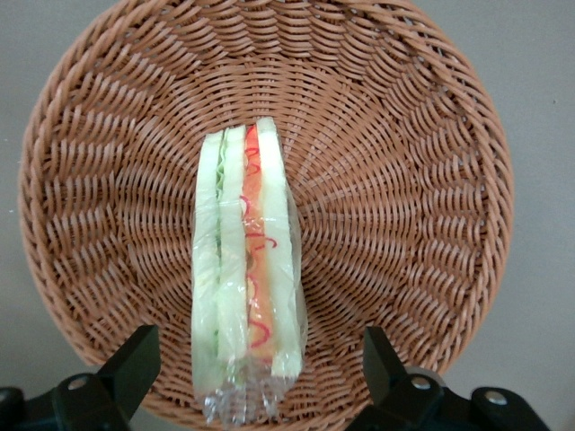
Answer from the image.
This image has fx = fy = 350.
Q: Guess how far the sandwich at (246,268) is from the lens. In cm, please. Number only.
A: 15.9
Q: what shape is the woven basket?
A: round, like a shallow bowl
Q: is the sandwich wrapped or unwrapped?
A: it's wrapped in clear plastic.
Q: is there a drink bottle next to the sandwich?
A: no, there's no bottle in view.
